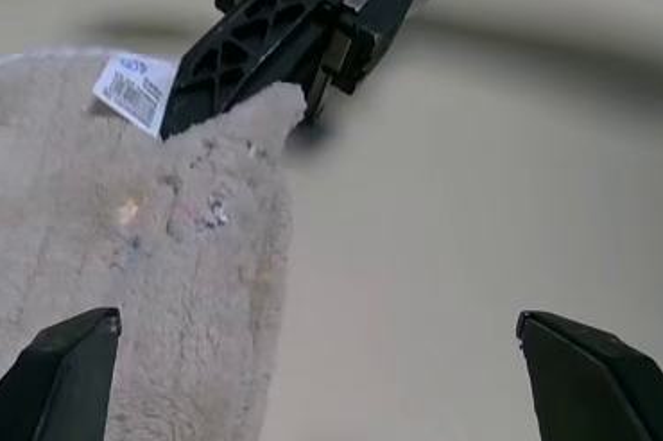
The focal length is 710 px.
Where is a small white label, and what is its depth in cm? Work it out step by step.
Pixel: (135, 83)
Endpoints: (97, 81), (165, 99)
Apparent span = √((165 − 97)² + (99 − 81)²) = 70 px
Real span ≈ 2.3 cm
Depth = focal length × real span ÷ apparent span = 710 × 2.3 ÷ 70 = 23.3 cm
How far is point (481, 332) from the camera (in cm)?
24.1
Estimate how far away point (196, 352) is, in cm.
19.9
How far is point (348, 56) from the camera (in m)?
0.266
